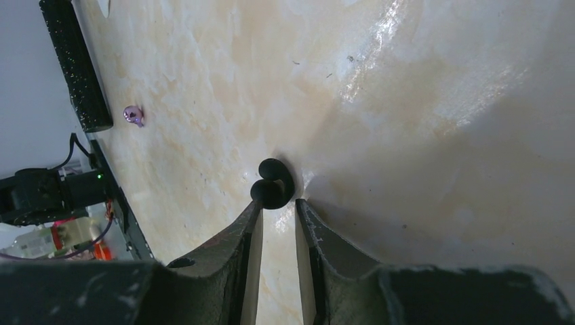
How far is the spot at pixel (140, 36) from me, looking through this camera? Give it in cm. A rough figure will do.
27 cm

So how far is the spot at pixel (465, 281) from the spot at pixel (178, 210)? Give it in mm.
303 mm

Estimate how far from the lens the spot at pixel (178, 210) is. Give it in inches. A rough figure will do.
12 in

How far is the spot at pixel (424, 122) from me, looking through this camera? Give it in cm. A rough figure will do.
10 cm

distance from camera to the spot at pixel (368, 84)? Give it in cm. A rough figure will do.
11 cm

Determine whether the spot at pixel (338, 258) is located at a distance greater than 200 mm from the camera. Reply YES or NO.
NO

